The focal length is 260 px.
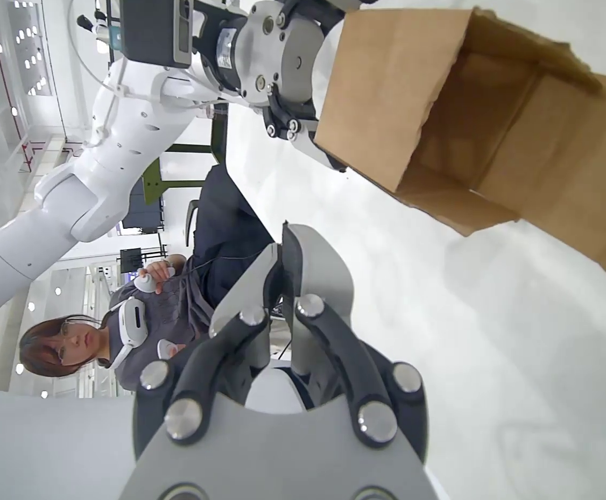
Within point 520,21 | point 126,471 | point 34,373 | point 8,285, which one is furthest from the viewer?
point 34,373

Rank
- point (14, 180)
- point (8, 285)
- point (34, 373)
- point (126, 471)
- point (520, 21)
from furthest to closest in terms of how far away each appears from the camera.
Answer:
point (14, 180)
point (34, 373)
point (8, 285)
point (126, 471)
point (520, 21)

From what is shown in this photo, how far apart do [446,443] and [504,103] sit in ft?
0.921

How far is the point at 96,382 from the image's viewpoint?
380.0 centimetres

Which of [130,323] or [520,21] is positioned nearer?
[520,21]

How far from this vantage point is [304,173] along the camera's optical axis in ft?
1.151

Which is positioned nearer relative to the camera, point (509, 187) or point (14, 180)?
point (509, 187)

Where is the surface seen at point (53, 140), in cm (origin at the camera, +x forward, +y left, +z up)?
(507.4, 568.2, 248.4)

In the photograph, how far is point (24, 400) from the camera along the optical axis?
0.255m

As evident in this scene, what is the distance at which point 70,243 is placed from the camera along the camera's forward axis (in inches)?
14.66

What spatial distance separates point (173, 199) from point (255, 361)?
224.35 inches

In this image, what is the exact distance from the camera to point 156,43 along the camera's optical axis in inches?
4.96

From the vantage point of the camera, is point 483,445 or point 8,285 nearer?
point 483,445

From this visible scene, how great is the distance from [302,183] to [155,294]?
78.8cm

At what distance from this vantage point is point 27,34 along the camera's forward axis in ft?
12.718

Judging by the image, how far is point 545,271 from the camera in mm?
153

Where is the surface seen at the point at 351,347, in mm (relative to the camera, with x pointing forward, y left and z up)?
(73, -13, -27)

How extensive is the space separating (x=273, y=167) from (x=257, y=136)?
81 mm

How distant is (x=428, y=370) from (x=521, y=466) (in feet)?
0.298

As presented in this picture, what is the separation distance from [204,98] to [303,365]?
0.969 ft

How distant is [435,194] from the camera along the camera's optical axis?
15.2 centimetres

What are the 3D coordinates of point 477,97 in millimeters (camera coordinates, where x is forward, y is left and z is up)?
(162, -116, 101)

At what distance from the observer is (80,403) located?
287 mm
